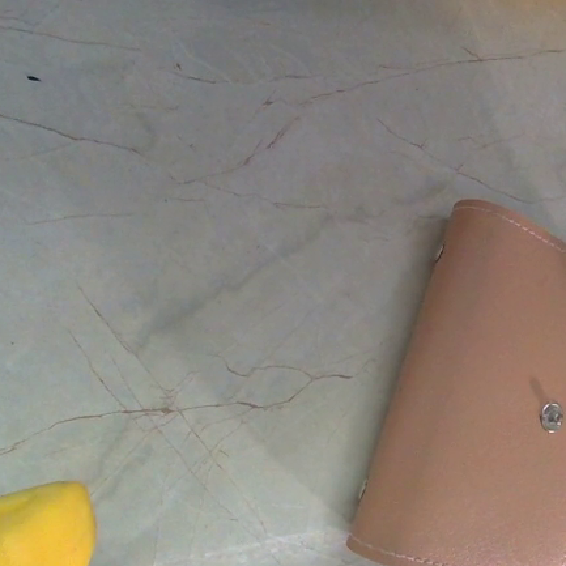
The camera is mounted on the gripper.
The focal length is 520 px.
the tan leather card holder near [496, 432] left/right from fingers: right by 4.3 cm
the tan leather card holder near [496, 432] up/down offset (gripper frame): down by 2.2 cm
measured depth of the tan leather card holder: 14.6 cm
